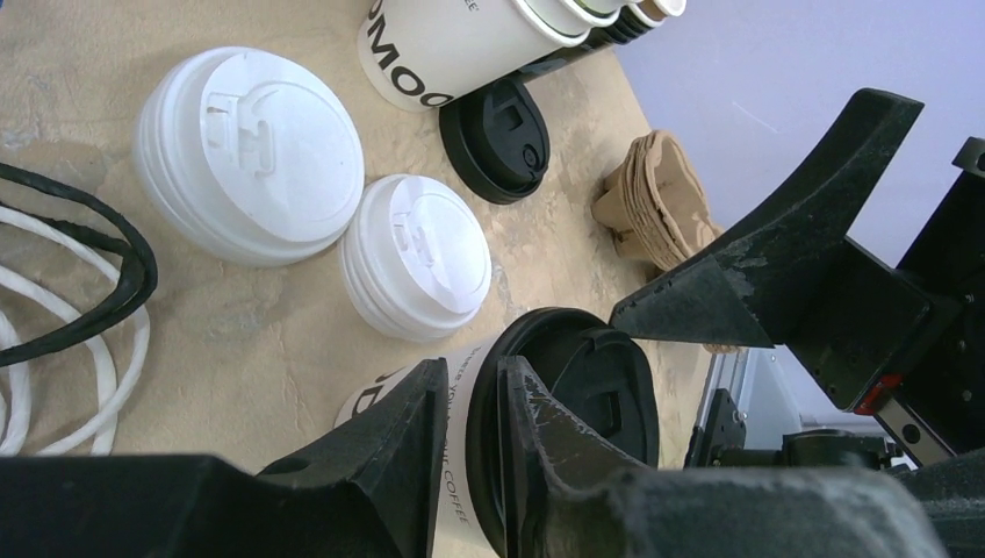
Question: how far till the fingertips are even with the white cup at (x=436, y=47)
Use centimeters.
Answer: 17 cm.

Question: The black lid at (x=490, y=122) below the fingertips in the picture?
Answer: No.

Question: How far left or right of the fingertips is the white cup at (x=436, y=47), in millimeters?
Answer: Left: 24 mm.

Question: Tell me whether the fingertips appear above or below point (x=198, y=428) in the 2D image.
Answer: Above.

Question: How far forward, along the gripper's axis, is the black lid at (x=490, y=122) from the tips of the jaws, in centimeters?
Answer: 20 cm.

